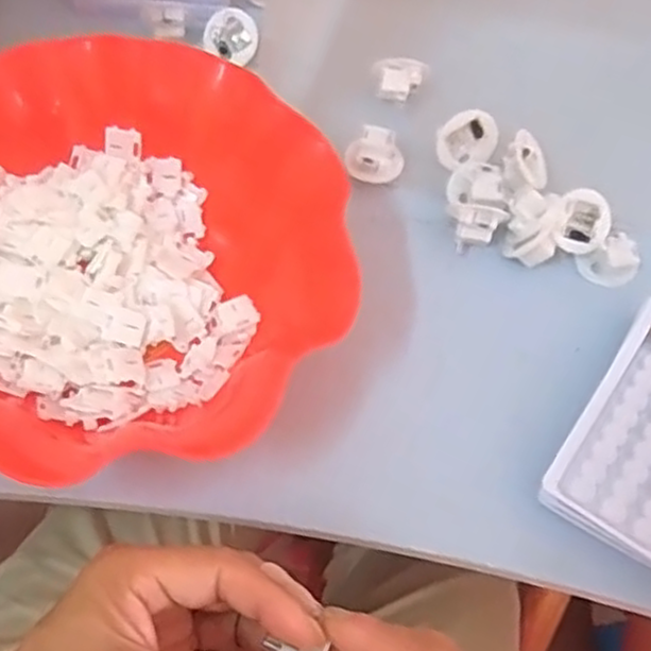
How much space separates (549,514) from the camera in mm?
365

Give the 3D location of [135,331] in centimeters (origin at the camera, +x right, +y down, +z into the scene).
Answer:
(-9.6, 0.3, 37.1)

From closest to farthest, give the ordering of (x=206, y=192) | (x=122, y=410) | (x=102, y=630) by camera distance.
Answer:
(x=102, y=630)
(x=122, y=410)
(x=206, y=192)

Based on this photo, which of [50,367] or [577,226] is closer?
[50,367]

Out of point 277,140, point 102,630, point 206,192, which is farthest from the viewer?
point 206,192

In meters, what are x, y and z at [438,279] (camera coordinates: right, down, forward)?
(0.058, -0.023, 0.423)

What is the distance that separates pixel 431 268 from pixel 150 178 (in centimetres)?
16.0

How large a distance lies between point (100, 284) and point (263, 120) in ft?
0.378

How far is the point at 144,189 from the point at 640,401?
0.272 metres

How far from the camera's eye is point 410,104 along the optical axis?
480mm

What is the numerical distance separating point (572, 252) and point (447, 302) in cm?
7.3

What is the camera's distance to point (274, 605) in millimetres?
256

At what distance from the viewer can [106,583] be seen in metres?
0.254

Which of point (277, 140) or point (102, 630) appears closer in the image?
point (102, 630)

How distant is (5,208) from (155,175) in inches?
3.24

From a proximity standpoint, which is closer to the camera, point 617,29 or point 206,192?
point 206,192

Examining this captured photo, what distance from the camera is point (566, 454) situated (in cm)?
36.0

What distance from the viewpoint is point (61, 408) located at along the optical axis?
34.2cm

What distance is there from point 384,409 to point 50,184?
210 mm

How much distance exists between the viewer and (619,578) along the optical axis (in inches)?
14.12

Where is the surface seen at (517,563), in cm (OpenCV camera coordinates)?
(8.8, 11.2, 35.7)

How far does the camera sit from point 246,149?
1.299 feet

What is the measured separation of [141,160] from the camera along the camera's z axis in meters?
0.409
